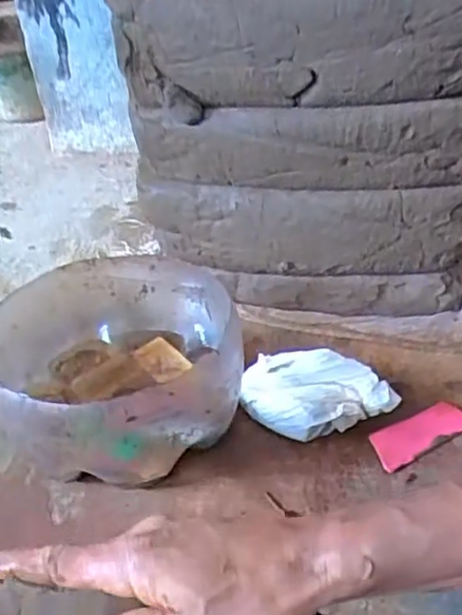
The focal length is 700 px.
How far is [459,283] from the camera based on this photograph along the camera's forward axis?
82.0 centimetres

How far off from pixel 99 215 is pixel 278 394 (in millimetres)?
605

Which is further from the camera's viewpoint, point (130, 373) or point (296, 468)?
point (130, 373)

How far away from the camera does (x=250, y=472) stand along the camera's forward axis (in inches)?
26.06

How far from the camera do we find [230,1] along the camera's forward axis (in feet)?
2.184

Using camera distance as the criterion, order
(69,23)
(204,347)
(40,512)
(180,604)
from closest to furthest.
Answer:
(180,604) → (40,512) → (204,347) → (69,23)

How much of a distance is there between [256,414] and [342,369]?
9.7 cm

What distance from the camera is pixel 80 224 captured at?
45.27 inches

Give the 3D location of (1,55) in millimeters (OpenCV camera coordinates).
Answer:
(-452, -496, 1454)

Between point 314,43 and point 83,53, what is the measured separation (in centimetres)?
79.3

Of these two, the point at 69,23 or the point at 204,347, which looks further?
the point at 69,23

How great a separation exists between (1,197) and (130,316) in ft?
1.764

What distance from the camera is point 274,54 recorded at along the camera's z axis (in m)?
0.661

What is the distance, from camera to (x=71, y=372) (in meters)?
0.756

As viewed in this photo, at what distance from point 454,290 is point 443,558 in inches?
21.52

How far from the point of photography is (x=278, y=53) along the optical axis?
0.660m

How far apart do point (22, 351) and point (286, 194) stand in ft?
1.099

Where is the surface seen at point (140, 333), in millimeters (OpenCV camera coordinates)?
(-101, 30, 792)

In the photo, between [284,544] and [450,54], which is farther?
[450,54]

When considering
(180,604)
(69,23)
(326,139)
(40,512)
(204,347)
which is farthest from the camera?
(69,23)

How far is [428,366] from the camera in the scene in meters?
0.770

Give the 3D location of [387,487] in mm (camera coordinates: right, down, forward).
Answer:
(146, 169, 639)

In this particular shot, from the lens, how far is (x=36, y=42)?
1324mm
